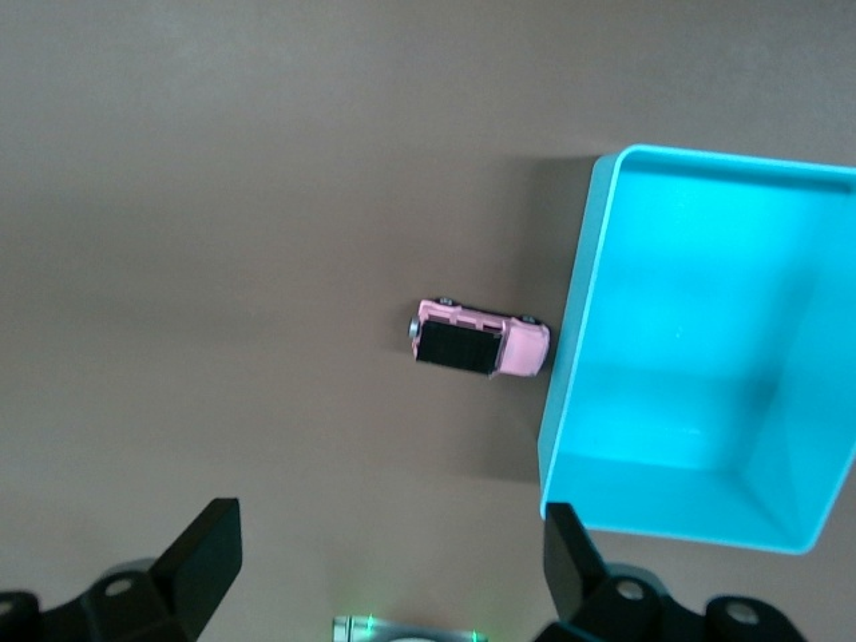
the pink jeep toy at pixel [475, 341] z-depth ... 405 millimetres
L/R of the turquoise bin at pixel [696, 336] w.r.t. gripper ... right
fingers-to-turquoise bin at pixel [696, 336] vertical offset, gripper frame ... up 15 millimetres
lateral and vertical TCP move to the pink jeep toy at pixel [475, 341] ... right 48 millimetres and up 17 millimetres
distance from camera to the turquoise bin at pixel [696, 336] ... 445 millimetres
